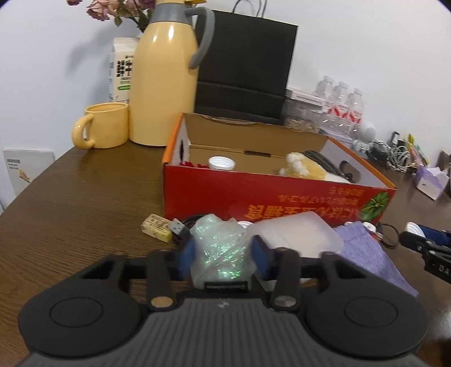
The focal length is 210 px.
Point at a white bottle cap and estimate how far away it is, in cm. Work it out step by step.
Location: (218, 162)
Opposite edges: (208, 162), (235, 164)
Apparent size = √((235 − 208)² + (164 − 162)²) = 27 px
True size ≈ 4.4 cm
Distance from the camera = focal length × true size / apparent size = 210 × 4.4 / 27 = 34.2 cm
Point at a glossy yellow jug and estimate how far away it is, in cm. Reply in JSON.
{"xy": [168, 58], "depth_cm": 31.1}
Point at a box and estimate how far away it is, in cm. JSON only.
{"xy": [251, 192], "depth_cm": 21.0}
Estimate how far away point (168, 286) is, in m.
0.07
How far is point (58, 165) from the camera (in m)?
0.29
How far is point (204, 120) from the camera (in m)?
0.38
